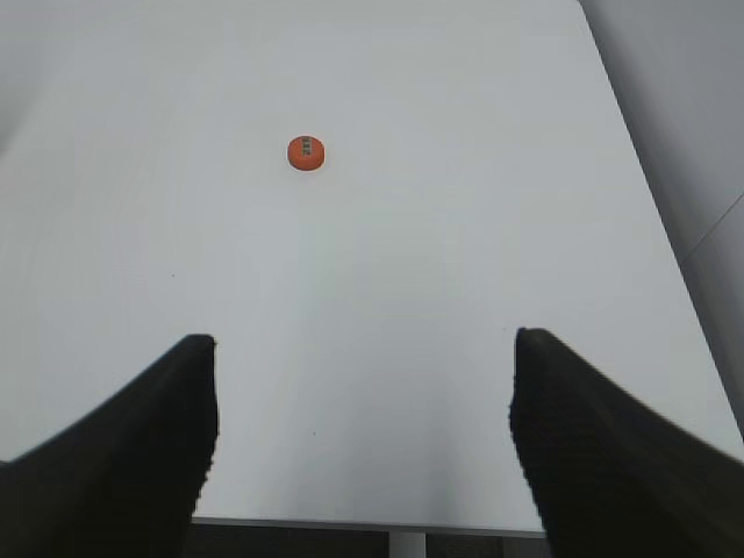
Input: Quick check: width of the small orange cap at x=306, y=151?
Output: 27 mm.
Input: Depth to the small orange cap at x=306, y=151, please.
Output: 444 mm.
